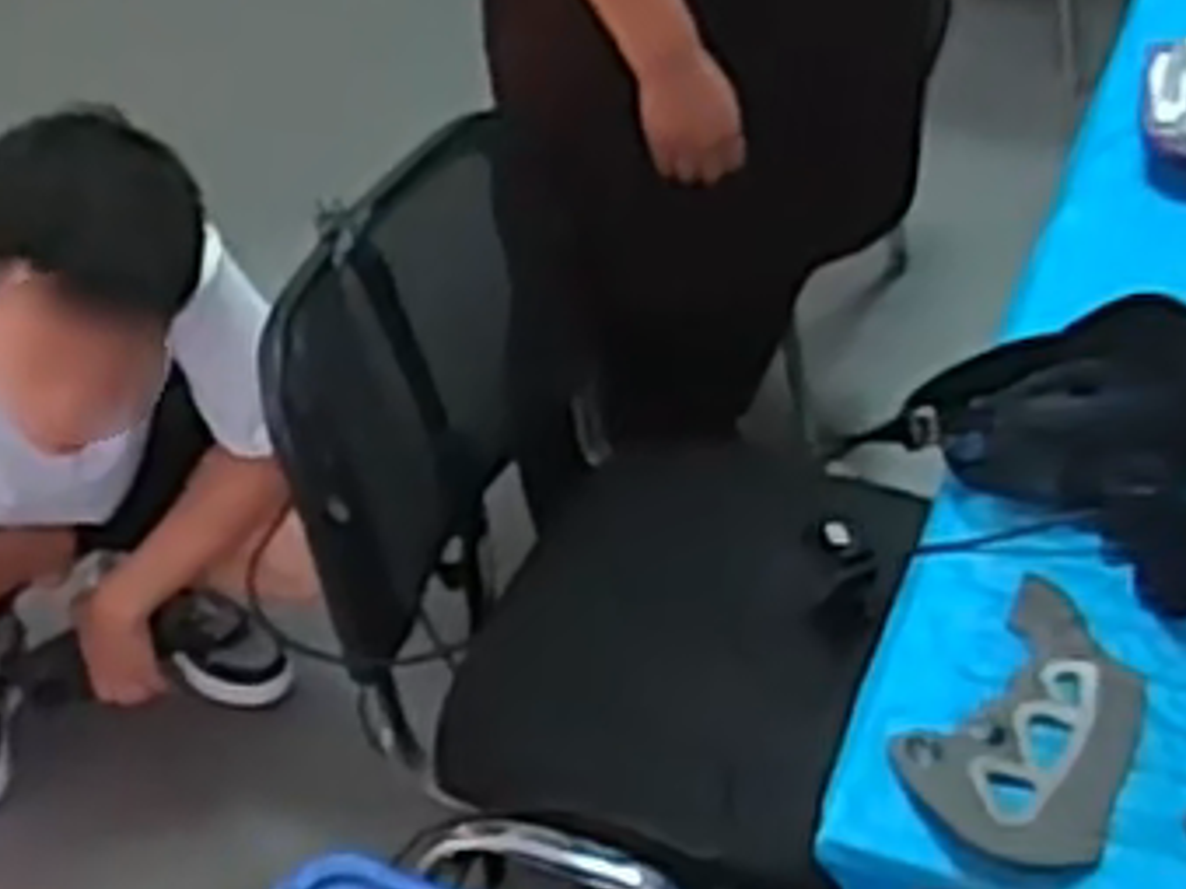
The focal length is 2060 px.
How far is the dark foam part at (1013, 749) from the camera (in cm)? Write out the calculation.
Edge pixels: (1101, 642), (944, 839)
True size ≈ 14.6 cm
Size in pixels = sqrt((1101 - 944)^2 + (839 - 642)^2) = 252 px
Depth = focal length * true size / size in pixels = 2060 * 14.6 / 252 = 119.3 cm
